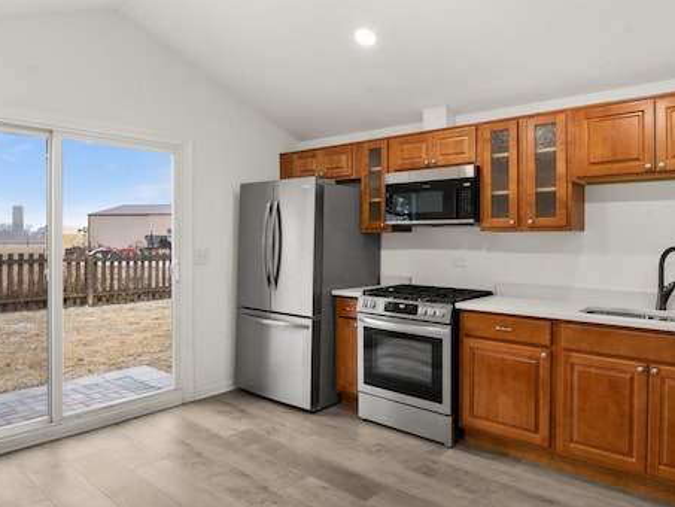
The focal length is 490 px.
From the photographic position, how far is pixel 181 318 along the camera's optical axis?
414cm

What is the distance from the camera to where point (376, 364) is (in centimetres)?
362

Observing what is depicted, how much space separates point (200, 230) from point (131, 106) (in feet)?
3.61

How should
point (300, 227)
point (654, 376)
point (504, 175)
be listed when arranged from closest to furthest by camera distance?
point (654, 376) → point (504, 175) → point (300, 227)

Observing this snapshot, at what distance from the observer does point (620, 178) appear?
2.89 meters

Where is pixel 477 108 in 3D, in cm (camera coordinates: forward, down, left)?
(367, -113, -109)

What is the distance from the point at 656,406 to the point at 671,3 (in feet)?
6.84

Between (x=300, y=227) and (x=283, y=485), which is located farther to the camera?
(x=300, y=227)

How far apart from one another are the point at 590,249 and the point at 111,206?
3.50 m

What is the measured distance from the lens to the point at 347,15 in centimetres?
315

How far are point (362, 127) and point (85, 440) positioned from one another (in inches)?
127

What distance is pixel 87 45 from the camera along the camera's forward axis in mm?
3547

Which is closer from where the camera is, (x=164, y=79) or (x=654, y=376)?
(x=654, y=376)

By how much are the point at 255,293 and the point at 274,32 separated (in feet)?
6.87

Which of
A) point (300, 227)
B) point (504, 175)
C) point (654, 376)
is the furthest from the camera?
point (300, 227)

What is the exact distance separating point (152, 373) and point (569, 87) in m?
3.88

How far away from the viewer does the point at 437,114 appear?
376 centimetres

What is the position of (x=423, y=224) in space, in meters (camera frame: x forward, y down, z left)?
(3.67, -0.22, -0.66)

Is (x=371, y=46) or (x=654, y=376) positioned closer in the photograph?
(x=654, y=376)

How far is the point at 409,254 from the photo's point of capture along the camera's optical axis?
168 inches

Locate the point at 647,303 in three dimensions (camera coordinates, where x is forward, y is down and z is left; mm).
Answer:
(2967, 315, -1960)

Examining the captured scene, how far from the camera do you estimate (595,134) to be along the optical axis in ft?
9.43

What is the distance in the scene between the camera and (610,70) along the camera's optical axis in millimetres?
2896
